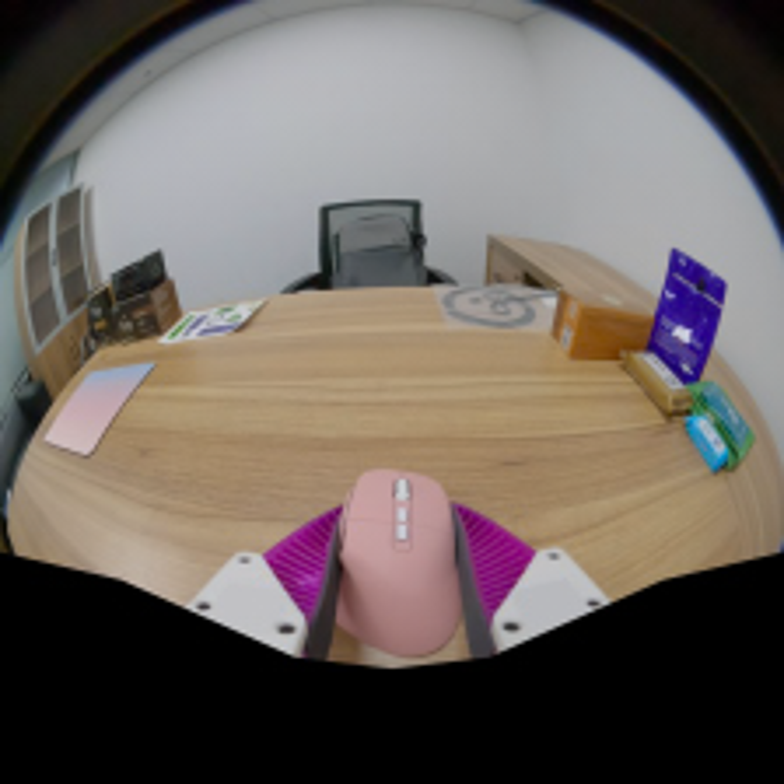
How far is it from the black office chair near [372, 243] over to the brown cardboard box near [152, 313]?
about 81.6 cm
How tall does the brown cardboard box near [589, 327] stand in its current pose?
about 7.7 cm
